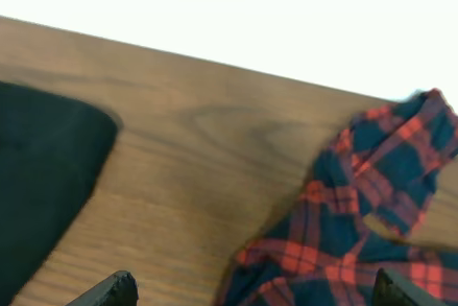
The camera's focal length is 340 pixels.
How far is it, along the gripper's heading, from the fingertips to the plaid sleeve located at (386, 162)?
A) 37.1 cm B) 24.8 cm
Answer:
B
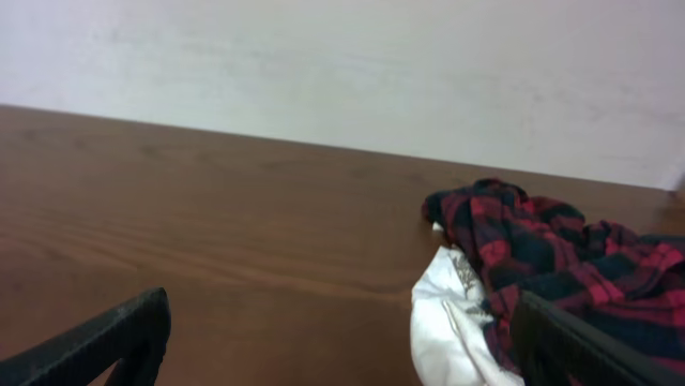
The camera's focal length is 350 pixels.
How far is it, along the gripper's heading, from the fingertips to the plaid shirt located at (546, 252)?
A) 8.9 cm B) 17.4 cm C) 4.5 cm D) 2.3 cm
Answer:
B
